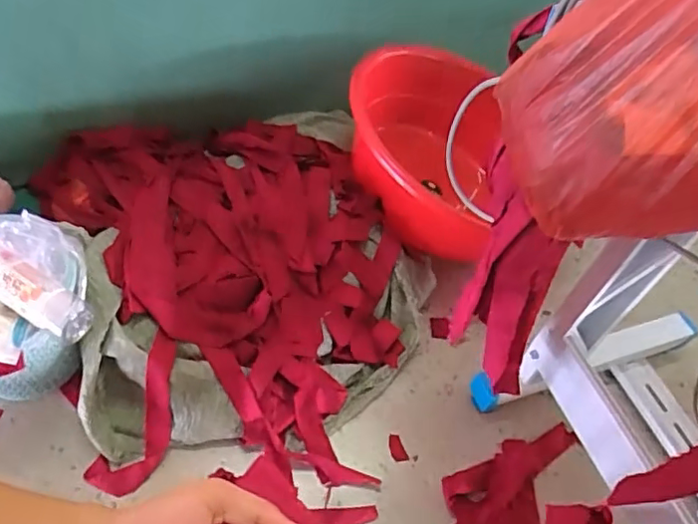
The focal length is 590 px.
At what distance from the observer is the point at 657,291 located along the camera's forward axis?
1.395m

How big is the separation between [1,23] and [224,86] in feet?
1.612

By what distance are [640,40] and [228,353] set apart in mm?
822

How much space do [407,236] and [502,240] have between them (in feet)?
1.741

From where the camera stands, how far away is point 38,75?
1169mm

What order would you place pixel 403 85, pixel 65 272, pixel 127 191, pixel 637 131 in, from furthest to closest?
pixel 403 85, pixel 127 191, pixel 65 272, pixel 637 131

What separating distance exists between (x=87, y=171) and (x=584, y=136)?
1.071m

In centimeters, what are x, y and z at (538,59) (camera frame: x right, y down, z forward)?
(14.3, -15.4, 44.9)

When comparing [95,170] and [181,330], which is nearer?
[181,330]

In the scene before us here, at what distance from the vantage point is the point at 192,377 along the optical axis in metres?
1.005

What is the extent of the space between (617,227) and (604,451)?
0.617 metres

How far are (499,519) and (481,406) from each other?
0.191 metres

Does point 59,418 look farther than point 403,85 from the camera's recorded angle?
No

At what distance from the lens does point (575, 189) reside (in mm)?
436

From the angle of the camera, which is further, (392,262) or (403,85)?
(403,85)

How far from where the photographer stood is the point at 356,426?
1068 millimetres

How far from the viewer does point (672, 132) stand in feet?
1.261

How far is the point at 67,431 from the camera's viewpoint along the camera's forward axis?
1014mm

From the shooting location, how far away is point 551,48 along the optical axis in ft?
1.452

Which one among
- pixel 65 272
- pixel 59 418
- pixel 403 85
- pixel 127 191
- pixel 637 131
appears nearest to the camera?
pixel 637 131

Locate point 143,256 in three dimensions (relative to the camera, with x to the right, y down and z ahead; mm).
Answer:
(-373, -10, 1046)

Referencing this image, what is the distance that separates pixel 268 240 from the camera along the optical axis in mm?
1085

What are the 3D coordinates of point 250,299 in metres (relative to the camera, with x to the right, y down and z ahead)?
(-0.180, 0.068, 1.061)
